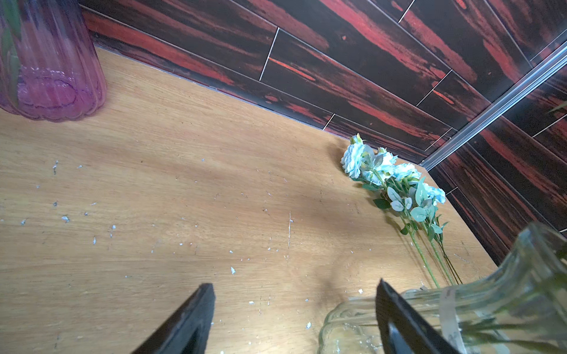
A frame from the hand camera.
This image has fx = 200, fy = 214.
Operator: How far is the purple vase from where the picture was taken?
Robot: Approx. 21.4 cm.
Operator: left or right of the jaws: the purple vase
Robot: Left.
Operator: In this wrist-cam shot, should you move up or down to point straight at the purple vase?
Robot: Up.
